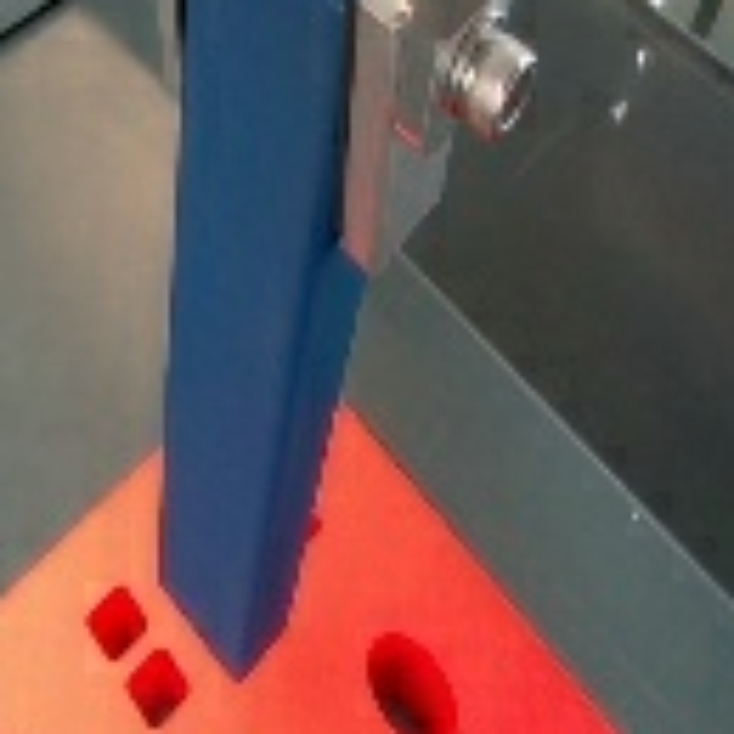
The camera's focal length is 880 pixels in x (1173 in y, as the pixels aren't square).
Prompt: depth from camera for the bar at (251, 330)
Use centimeters. Digits only.
Response: 15.6

Prompt: depth from camera for the spot at (138, 194)
Use centimeters. Digits only.
Response: 47.6

Prompt: depth from camera for the spot at (268, 561)
Use centimeters. Digits only.
Response: 19.4

Prompt: depth from camera for the spot at (381, 719)
Use centimeters. Digits only.
Response: 32.5

